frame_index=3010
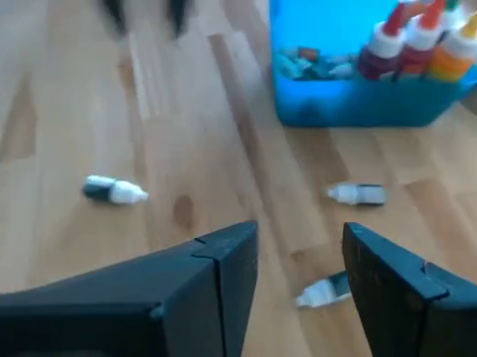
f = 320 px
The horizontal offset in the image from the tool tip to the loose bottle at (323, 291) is 24 mm right.
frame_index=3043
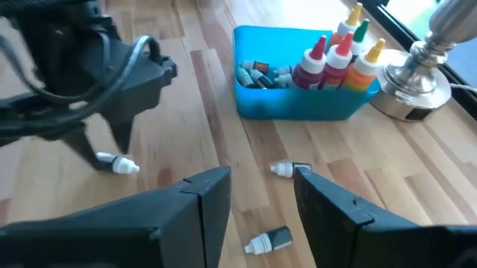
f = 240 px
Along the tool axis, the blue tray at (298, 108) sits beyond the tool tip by 215 mm.
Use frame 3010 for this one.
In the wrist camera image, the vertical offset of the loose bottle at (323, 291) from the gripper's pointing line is 103 mm down.
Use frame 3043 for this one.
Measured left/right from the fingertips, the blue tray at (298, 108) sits 62 mm right.
